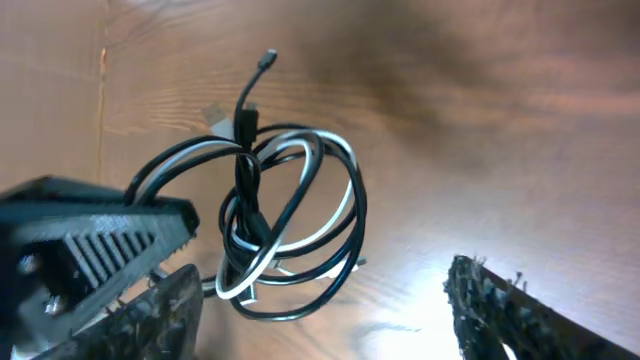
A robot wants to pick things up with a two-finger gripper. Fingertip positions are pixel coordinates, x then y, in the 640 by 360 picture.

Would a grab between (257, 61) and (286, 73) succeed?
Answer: Yes

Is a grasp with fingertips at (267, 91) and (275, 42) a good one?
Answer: No

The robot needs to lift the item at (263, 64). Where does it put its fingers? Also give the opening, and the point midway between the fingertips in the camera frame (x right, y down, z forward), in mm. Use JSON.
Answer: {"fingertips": [[249, 68], [290, 63]], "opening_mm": 79, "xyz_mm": [-62, -146, 419]}

